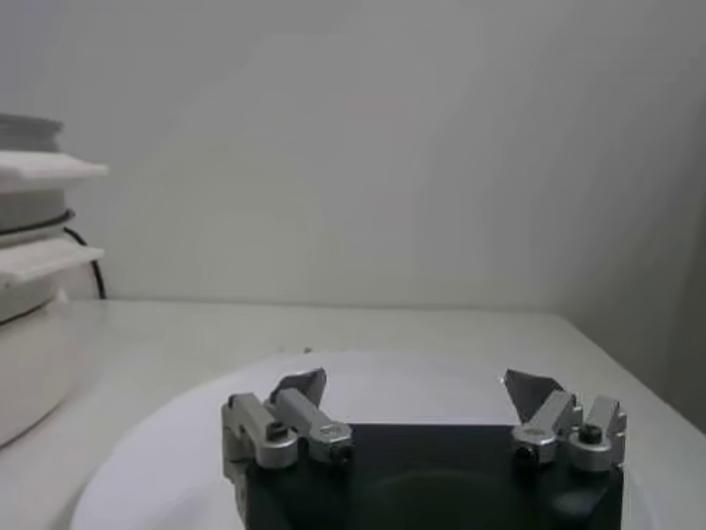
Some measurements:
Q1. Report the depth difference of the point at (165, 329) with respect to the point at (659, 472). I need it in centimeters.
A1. 25.4 cm

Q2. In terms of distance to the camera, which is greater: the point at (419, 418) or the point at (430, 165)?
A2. the point at (430, 165)

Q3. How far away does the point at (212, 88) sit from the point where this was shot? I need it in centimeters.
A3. 60.6 cm

